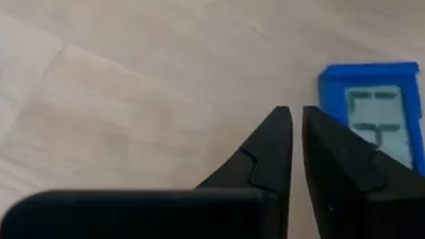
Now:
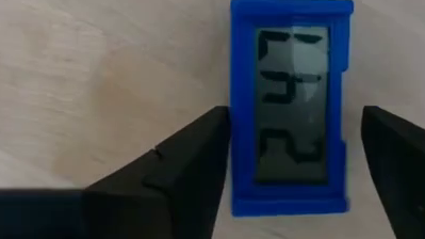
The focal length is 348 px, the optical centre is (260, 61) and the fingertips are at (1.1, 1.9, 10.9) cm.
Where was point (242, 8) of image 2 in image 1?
[335, 73]
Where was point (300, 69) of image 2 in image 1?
[384, 120]
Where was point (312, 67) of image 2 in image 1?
[393, 118]
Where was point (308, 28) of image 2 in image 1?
[385, 87]
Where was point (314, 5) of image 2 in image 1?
[388, 68]
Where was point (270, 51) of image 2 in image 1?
[357, 107]
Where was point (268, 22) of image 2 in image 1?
[355, 84]
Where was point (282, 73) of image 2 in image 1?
[370, 124]
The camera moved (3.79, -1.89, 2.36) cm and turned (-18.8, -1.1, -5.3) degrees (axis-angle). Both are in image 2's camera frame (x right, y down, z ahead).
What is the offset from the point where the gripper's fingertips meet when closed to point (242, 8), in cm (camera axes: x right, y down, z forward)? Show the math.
Match in image 1: (335, 73)
Lens distortion: small
Without the rotation = (335, 73) rotated by (18.8, 1.1, 5.3) degrees = (349, -37)
Disparity in x = 349 - 242 = 107 px
Pixels from centre = 349 - 260 = 89 px
Depth = (focal length * move right - pixels from centre * move ahead) / disparity = (348 * 3.79 - 89 * 2.36) / 107 = (1318.92 - 210.04) / 107 = 1108.88 / 107 = 10.4 cm
Right of the camera = (x - centre x) * depth / focal length = (242 - 260) * 10.4 / 348 = -0.5 cm
Down from the camera = (y - centre y) * depth / focal length = (8 - 61) * 10.4 / 348 = -1.6 cm
From the fingertips = (right, down, depth) - fingertips = (-0.5, -1.6, 10.4) - (1.1, 1.9, 10.9) = (-1.6, -3.5, -0.5) cm
Would closing now pinch that exact spot? no
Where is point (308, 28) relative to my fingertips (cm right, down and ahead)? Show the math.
Match in image 1: (385, 87)
Lens distortion: small
Without the rotation = (385, 87) rotated by (18.8, 1.1, 5.3) degrees = (398, -17)
Disparity in x = 398 - 308 = 90 px
Pixels from centre = 398 - 260 = 138 px
Depth = (focal length * move right - pixels from centre * move ahead) / disparity = (348 * 3.79 - 138 * 2.36) / 90 = (1318.92 - 325.68) / 90 = 993.24 / 90 = 11.0 cm
Right of the camera = (x - centre x) * depth / focal length = (308 - 260) * 11.0 / 348 = 1.5 cm
Down from the camera = (y - centre y) * depth / focal length = (28 - 61) * 11.0 / 348 = -1.0 cm
From the fingertips = (right, down, depth) - fingertips = (1.5, -1.0, 11.0) - (1.1, 1.9, 10.9) = (0.4, -2.9, 0.1) cm
Would closing now pinch that exact spot? no
